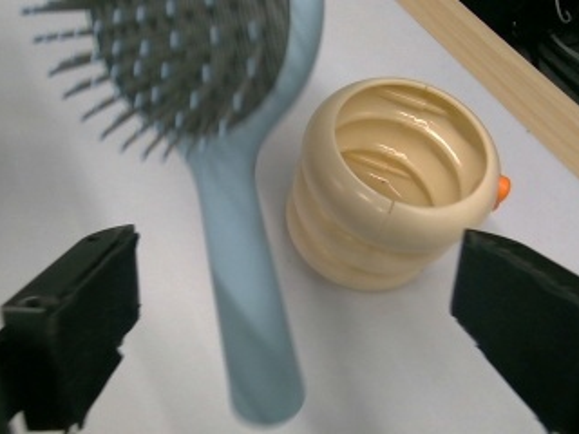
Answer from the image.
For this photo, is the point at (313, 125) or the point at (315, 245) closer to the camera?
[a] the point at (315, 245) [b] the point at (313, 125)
[b] the point at (313, 125)
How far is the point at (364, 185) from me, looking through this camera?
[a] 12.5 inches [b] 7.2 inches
[b] 7.2 inches
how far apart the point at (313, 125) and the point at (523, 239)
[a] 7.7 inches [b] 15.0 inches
[a] 7.7 inches
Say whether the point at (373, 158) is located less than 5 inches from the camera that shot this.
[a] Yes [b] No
[b] No
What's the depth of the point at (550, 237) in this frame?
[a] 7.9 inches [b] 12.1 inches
[b] 12.1 inches
